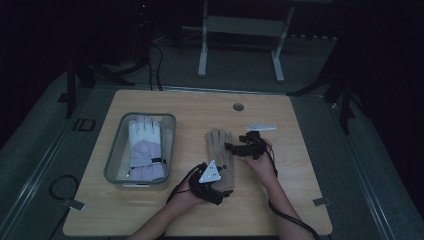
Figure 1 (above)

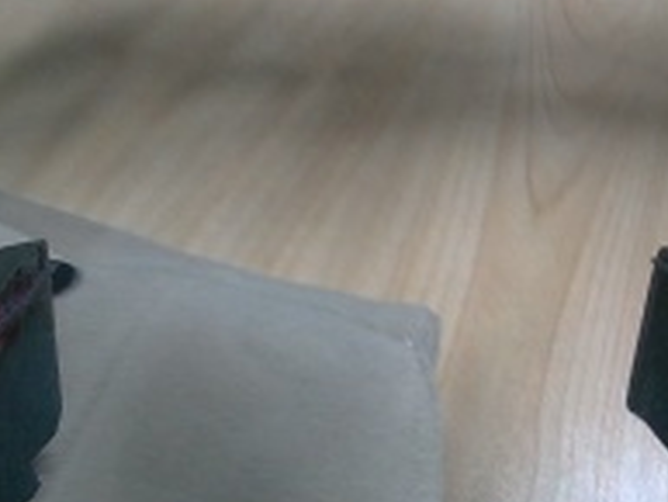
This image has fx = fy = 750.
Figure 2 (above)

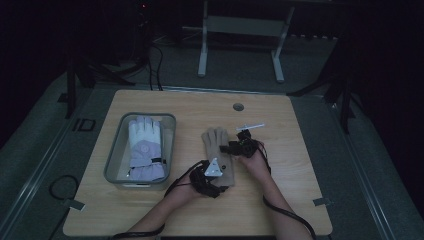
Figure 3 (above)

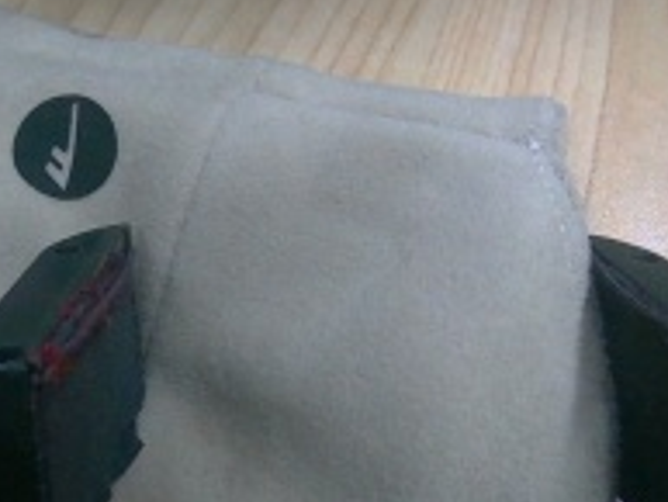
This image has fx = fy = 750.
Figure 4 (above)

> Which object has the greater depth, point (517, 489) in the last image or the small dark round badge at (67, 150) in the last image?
small dark round badge at (67, 150) in the last image
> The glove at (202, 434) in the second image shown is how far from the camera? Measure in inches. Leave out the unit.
5.7
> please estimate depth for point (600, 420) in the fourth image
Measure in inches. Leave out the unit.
3.5
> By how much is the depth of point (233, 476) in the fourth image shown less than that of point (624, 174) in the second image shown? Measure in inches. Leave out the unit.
4.3
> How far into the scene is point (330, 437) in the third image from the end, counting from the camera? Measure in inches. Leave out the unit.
5.7
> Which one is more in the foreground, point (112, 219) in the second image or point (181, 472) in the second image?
point (181, 472) in the second image
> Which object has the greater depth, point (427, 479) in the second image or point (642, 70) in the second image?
point (642, 70) in the second image
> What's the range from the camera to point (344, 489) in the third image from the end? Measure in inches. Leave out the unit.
5.5
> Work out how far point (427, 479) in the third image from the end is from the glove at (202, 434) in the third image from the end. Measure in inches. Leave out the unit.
1.7
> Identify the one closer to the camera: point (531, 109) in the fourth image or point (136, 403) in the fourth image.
point (136, 403) in the fourth image
